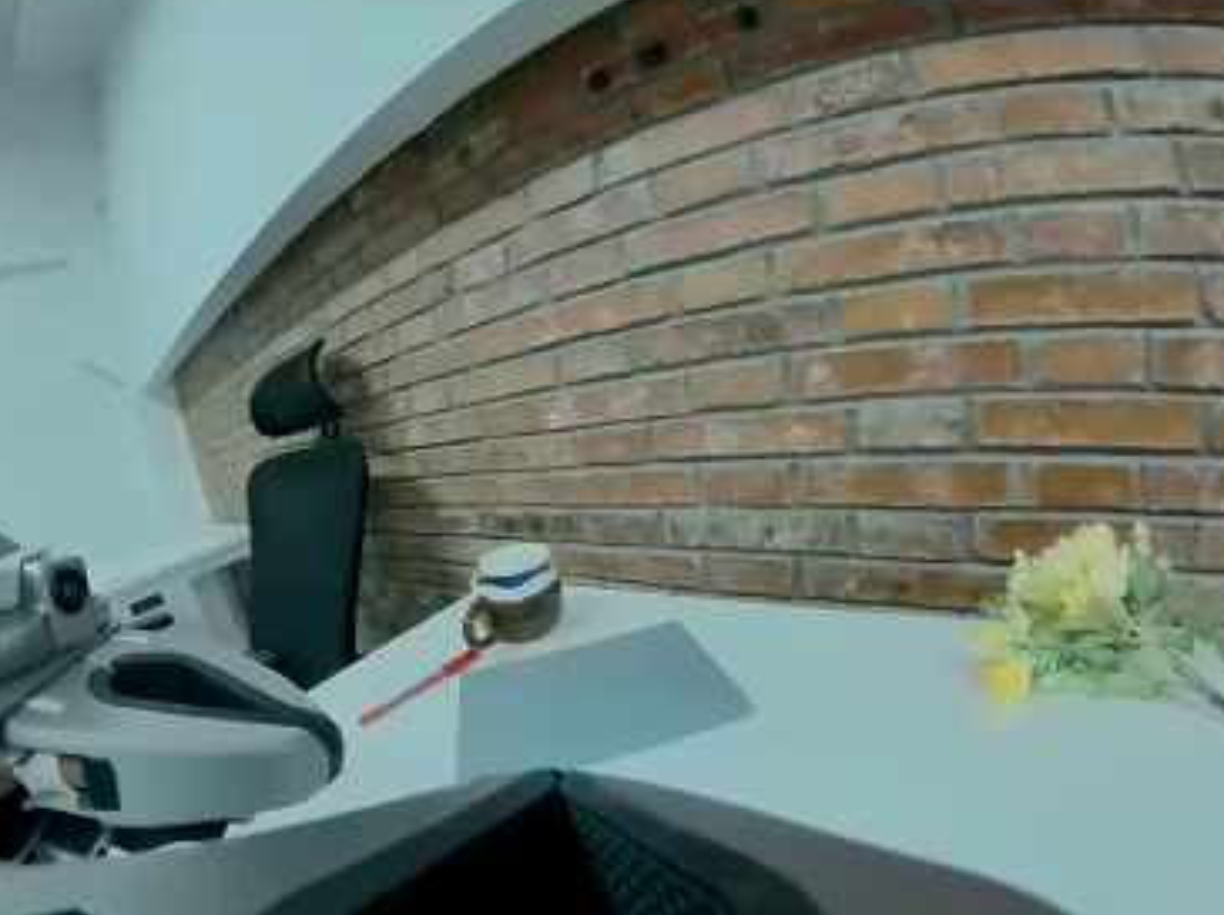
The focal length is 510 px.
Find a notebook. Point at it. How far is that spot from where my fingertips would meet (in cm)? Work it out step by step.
Where the fingertips would meet: at (537, 767), depth ~ 10.7 cm
Notebook: at (595, 692), depth ~ 42.2 cm
Forward = object depth - fingertip depth = 42.2 - 10.7 = 31.5 cm
Right of the fingertips ~ 3.0 cm
Down from the fingertips ~ 8.7 cm
Straight-line distance = sqrt(forward**2 + right**2 + down**2) = sqrt(31.5**2 + 3.0**2 + 8.7**2) = 32.8 cm
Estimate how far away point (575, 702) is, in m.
0.413
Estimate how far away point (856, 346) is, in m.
0.463
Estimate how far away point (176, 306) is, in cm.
123.9
